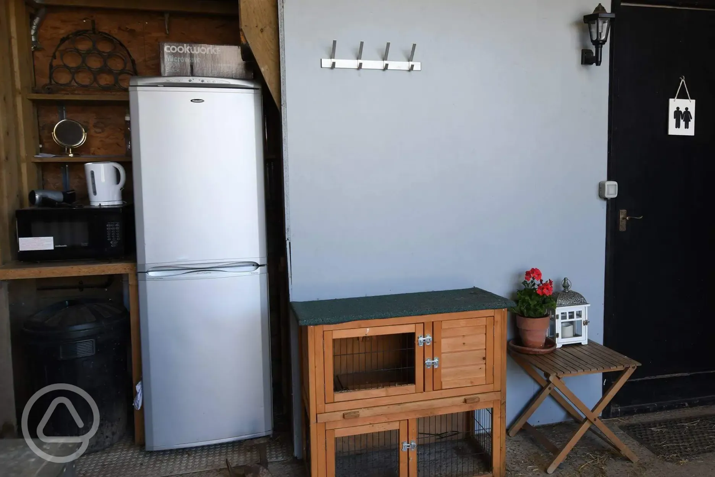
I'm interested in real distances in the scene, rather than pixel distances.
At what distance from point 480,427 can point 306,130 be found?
172 centimetres

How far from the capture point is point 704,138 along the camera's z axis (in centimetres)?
300

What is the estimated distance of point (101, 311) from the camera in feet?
8.92

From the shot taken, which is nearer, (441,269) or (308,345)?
(308,345)

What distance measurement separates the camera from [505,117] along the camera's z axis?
2682 millimetres

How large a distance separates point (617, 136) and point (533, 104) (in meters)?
0.55

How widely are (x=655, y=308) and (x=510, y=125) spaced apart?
1.40 metres

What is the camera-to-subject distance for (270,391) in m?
2.71

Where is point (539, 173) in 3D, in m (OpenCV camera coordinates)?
(0.97, -0.35, 2.75)

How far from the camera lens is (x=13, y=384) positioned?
106 inches

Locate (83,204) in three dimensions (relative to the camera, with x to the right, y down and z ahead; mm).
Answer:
(-1516, -187, 2855)

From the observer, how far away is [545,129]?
2.74m

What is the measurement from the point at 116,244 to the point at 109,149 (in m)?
0.78

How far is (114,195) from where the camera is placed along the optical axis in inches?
110

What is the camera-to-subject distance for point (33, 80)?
10.0 ft

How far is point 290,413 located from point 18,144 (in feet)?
7.03

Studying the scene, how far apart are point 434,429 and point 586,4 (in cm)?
237

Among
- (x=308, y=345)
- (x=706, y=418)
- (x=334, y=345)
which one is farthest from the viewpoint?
(x=706, y=418)

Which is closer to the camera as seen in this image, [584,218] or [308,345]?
[308,345]

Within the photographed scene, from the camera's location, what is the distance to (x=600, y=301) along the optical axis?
9.51 ft

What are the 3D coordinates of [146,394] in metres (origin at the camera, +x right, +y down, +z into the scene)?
(-1.05, 0.78, 2.57)

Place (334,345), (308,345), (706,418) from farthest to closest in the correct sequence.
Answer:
(706,418), (334,345), (308,345)
